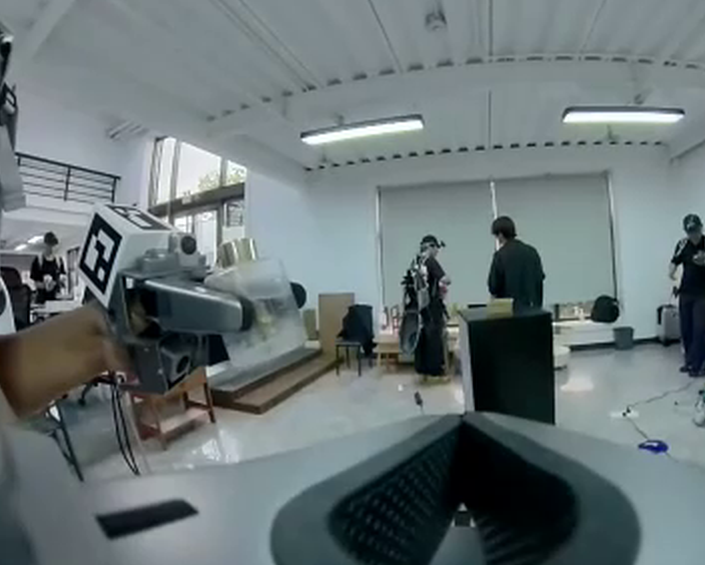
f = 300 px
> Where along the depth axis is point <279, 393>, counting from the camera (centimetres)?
Close to 314.7 centimetres.
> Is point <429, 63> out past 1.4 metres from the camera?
yes
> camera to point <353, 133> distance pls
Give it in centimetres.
258.7 centimetres.
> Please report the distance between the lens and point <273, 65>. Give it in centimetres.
213.3 centimetres from the camera.
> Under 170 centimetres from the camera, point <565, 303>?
no
